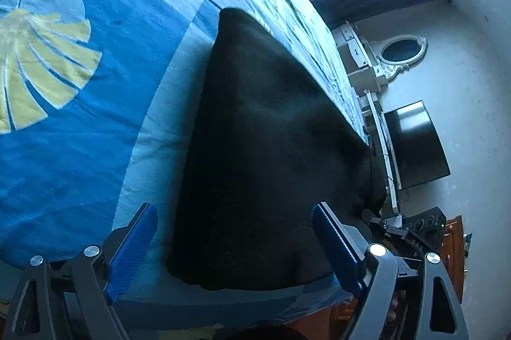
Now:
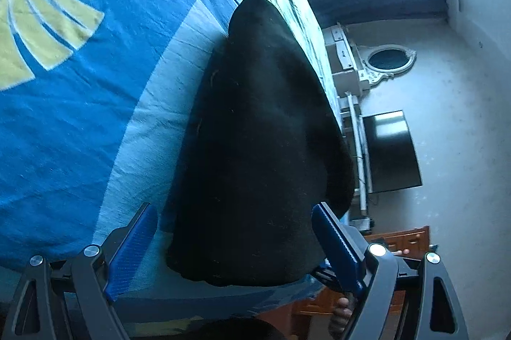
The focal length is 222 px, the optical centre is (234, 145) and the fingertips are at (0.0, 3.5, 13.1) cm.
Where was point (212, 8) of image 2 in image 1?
[206, 30]
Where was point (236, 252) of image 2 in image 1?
[239, 257]
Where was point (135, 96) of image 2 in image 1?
[138, 123]
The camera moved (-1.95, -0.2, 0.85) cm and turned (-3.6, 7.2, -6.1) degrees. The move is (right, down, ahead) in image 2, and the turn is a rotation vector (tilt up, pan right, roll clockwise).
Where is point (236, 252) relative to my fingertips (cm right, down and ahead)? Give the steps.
In image 1: (239, 257)
Lens distortion: significant, but it mostly cancels in the depth
Without the rotation = (239, 257) rotated by (3.6, -7.2, 6.1) degrees = (200, 239)
Parallax in x = 200 − 236 = -36 px
Pixels from centre = 200 − 234 = -34 px
Depth = (focal length × move right − pixels from centre × move ahead) ÷ parallax = (222 × (-1.95) − (-34) × 0.85) ÷ (-36) = (-432.9 − (-28.9)) ÷ (-36) = -404 ÷ (-36) = 11.2 cm
Right of the camera ≈ 0.1 cm
Down from the camera ≈ 5.9 cm
Offset = (right, down, depth) − fingertips = (0.1, 5.9, 11.2) − (0.0, 3.5, 13.1) = (0.1, 2.4, -1.9) cm
Would the fingertips close on that exact spot? no
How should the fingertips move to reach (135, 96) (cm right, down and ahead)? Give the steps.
In image 1: (138, 123)
Lens distortion: small
Without the rotation = (138, 123) rotated by (3.6, -7.2, 6.1) degrees = (106, 94)
Parallax in x = 106 − 135 = -29 px
Pixels from centre = 106 − 234 = -128 px
Depth = (focal length × move right − pixels from centre × move ahead) ÷ parallax = (222 × (-1.95) − (-128) × 0.85) ÷ (-29) = (-432.9 − (-108.8)) ÷ (-29) = -324.1 ÷ (-29) = 11.2 cm
Right of the camera ≈ -5.5 cm
Down from the camera ≈ -2.8 cm
Offset = (right, down, depth) − fingertips = (-5.5, -2.8, 11.2) − (0.0, 3.5, 13.1) = (-5.5, -6.3, -1.9) cm
Would the fingertips close on that exact spot? no
